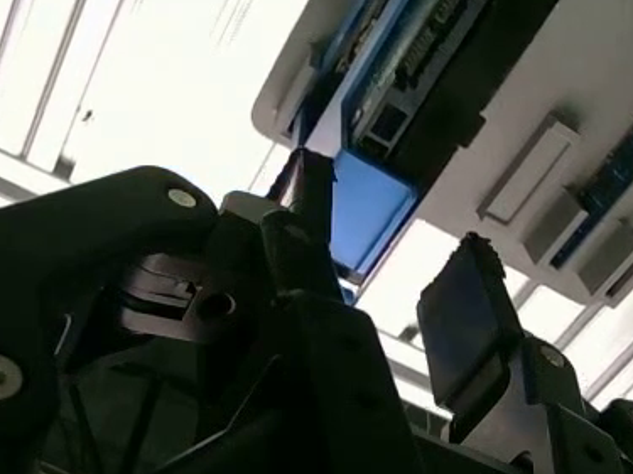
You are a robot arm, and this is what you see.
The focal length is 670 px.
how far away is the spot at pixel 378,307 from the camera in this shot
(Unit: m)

About 0.37 metres from the camera.

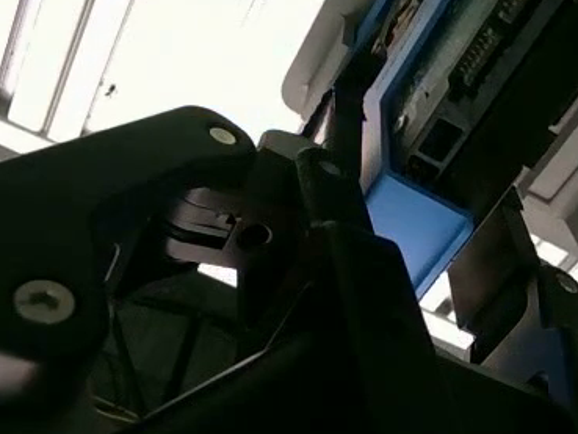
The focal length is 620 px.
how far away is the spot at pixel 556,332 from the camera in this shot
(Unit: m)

About 0.10 metres from the camera.

